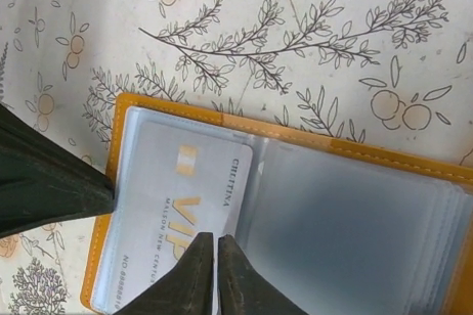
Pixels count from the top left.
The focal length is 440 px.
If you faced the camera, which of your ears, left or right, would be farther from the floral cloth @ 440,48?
right
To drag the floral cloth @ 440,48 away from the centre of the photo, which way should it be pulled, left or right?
right
